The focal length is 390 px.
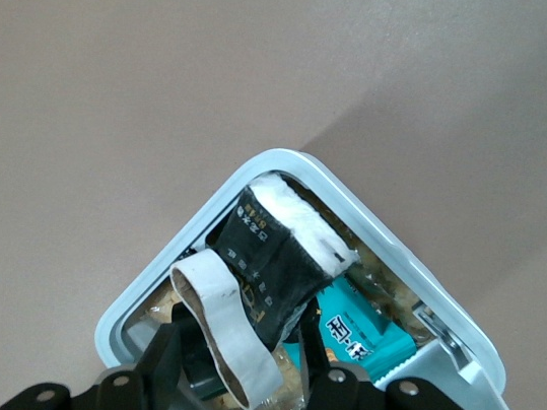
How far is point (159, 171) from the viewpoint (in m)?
0.302

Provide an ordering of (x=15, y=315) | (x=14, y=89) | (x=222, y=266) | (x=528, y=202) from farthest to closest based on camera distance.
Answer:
(x=15, y=315)
(x=14, y=89)
(x=528, y=202)
(x=222, y=266)

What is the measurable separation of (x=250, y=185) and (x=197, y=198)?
14.7 centimetres

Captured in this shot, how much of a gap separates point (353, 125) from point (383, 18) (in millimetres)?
73

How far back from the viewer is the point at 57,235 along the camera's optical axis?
0.325 metres

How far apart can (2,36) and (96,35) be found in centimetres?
8.4

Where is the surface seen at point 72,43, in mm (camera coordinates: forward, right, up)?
(299, -157, 127)

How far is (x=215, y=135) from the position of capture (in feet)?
0.957

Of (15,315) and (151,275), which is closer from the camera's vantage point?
(151,275)

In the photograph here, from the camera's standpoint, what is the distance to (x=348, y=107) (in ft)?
0.903

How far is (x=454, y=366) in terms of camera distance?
0.567 ft

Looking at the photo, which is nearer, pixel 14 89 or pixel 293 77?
pixel 293 77

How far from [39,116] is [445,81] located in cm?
31.0

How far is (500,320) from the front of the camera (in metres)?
0.280

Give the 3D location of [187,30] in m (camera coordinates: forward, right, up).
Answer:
(0.284, -0.064, 0.128)

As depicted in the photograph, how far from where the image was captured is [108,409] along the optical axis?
9.9cm

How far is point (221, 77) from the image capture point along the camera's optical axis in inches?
11.23
